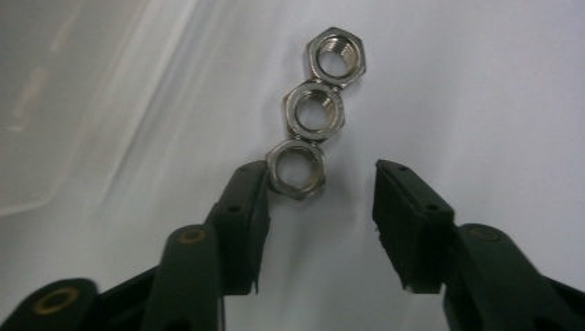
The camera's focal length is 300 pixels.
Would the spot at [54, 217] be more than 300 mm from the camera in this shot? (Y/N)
N
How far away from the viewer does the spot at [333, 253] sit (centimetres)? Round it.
about 12 cm
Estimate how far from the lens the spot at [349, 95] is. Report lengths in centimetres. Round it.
about 12 cm
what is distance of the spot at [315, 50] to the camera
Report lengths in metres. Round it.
about 0.11 m
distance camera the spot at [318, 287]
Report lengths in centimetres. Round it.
about 12 cm
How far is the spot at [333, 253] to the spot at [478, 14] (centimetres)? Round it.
about 12 cm
